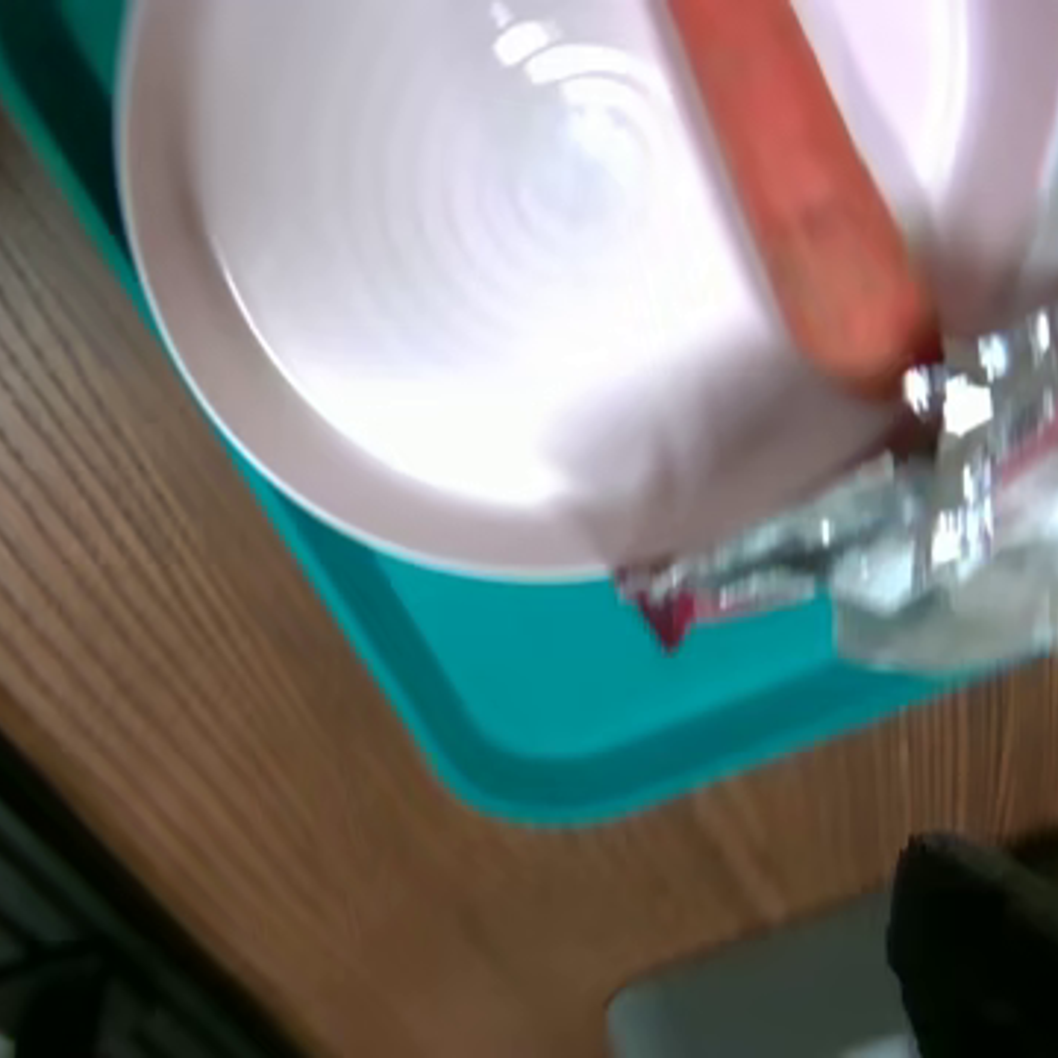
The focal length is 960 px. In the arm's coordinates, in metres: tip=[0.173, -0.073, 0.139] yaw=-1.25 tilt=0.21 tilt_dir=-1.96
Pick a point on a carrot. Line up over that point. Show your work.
Carrot: pixel (853, 295)
Where the gripper would land: (337, 328)
Gap right in the picture ≈ 0.103 m
Gap up in the picture ≈ 0.014 m
Picture right, in the arm's axes = (cos(yaw), sin(yaw)) = (cos(-1.25), sin(-1.25)) = (0.315, -0.949)
Picture up, in the arm's axes = (-sin(yaw), cos(yaw)) = (0.949, 0.315)
Move = gap right · picture right + gap up · picture up = 0.103 · (0.315, -0.949) + 0.014 · (0.949, 0.315) = (0.046, -0.093) m
New position = tip + move = (0.173, -0.073) + (0.046, -0.093) = (0.219, -0.166) m
Distance to move = √(0.046² + (-0.093)²) = 0.104 m
Already lined up (within 0.02 m)? 0.104 ≥ 0.02, so no
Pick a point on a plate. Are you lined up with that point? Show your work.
Plate: pixel (448, 263)
Where the gripper would land: (337, 328)
Gap right in the picture ≈ 0.025 m
Gap up in the picture ≈ 0.013 m
Picture right, in the arm's axes = (cos(yaw), sin(yaw)) = (cos(-1.25), sin(-1.25)) = (0.315, -0.949)
Picture up, in the arm's axes = (-sin(yaw), cos(yaw)) = (0.949, 0.315)
Move = gap right · picture right + gap up · picture up = 0.025 · (0.315, -0.949) + 0.013 · (0.949, 0.315) = (0.020, -0.020) m
New position = tip + move = (0.173, -0.073) + (0.020, -0.020) = (0.193, -0.093) m
Distance to move = √(0.020² + (-0.020)²) = 0.028 m
Lined up (within 0.02 m)? 0.028 ≥ 0.02, so no
